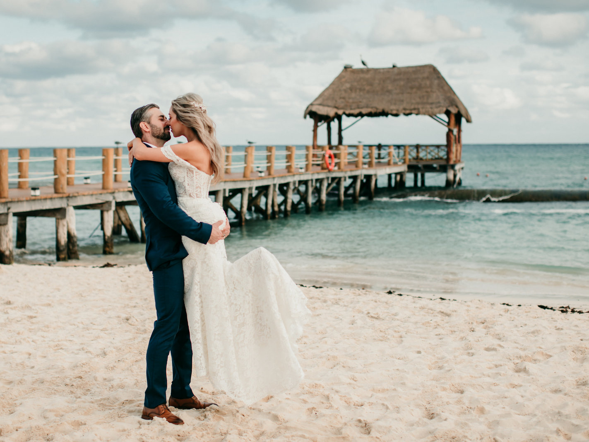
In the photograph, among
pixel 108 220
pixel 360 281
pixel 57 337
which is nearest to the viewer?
pixel 57 337

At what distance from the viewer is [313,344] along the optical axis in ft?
15.7

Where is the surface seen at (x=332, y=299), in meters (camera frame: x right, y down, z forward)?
(0.48, 0.97, 6.81)

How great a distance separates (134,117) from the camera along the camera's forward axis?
2826 millimetres

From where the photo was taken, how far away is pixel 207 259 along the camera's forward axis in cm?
284

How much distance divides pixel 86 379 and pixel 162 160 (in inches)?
74.1

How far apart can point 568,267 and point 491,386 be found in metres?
7.81

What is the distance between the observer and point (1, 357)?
417 cm

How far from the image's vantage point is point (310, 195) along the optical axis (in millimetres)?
19719

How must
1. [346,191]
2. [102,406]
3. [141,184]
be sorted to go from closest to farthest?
[141,184] → [102,406] → [346,191]

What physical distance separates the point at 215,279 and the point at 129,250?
10.3 meters

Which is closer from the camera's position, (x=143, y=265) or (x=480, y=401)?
(x=480, y=401)

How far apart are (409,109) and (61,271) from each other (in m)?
19.1

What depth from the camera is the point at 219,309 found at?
2.82m

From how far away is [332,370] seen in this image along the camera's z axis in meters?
4.05

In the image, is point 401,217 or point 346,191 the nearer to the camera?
point 401,217

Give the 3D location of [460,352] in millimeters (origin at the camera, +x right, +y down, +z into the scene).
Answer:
(1367, 1086, 4511)

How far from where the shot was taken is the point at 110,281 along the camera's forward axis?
25.0 ft

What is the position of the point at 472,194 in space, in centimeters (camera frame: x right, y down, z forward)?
(767, -113, 2361)

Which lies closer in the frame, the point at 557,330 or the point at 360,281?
the point at 557,330

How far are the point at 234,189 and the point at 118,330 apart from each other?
12796mm

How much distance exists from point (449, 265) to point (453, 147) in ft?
51.1

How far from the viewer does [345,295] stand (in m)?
7.12
